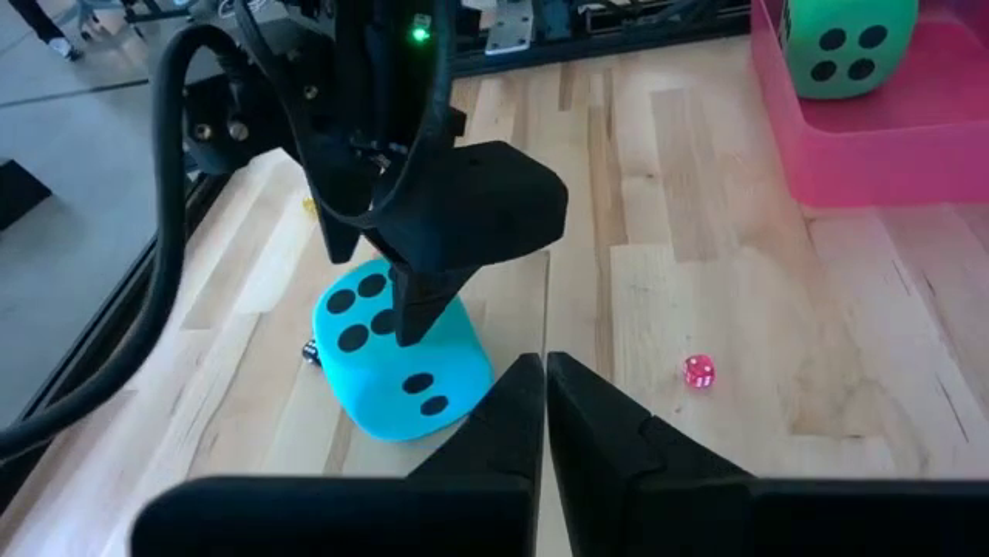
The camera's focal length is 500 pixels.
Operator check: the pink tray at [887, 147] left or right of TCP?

Right.

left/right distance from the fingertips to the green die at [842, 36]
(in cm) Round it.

Right by 25 cm.

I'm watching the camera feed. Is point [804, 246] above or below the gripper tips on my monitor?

Above.

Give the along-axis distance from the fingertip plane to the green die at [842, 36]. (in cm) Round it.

About 32 cm.

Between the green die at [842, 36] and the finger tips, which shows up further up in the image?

The green die at [842, 36].

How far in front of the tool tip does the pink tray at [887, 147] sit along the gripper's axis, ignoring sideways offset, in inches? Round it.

About 8 in.

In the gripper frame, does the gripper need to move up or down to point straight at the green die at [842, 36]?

Up.

